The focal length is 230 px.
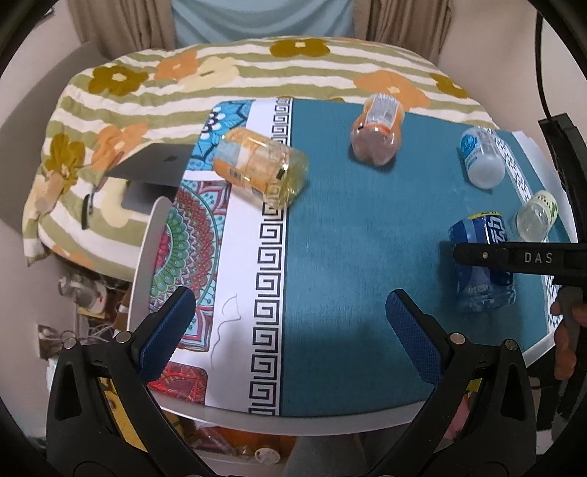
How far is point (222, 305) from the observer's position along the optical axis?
0.616 feet

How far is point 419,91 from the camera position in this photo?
64.4cm

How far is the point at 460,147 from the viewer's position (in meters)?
0.275

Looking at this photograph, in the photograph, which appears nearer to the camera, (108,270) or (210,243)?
(210,243)

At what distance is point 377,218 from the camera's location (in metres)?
0.223

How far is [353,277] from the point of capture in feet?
0.646

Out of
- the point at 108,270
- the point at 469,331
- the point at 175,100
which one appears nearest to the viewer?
the point at 469,331

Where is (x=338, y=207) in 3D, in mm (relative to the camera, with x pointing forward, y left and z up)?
(230, -48, 18)

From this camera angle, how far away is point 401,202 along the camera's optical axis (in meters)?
0.231

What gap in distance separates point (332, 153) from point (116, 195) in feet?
1.842

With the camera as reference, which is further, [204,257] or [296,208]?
[296,208]

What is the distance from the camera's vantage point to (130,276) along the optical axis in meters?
0.479

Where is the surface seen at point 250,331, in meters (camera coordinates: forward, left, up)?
(0.177, 0.036, -0.092)

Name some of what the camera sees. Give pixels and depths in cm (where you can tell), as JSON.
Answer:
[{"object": "floral striped bedspread", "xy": [220, 73], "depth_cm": 69.3}, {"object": "frosted white cup", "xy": [481, 158], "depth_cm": 20.4}, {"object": "orange cup", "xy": [378, 132], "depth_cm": 20.7}, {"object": "clear green-labelled cup", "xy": [536, 217]}, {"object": "grey laptop", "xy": [154, 173], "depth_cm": 39.8}, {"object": "round table", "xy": [150, 236], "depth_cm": 18.1}]

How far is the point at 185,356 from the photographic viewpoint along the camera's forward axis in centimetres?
16.2

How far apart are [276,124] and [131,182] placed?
45.3 cm

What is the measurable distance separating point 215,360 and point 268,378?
0.159 ft

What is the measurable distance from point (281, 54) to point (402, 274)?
944mm
